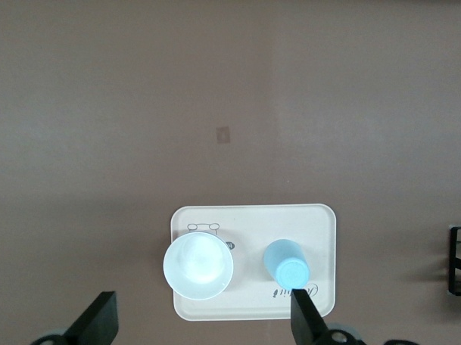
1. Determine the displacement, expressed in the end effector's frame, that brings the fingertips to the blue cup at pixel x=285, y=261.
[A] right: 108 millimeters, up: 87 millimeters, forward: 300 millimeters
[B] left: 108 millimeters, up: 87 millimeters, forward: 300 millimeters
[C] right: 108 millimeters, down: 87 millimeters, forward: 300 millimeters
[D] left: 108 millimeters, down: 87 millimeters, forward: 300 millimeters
[C]
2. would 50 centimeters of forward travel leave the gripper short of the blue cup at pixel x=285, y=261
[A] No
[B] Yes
[A]
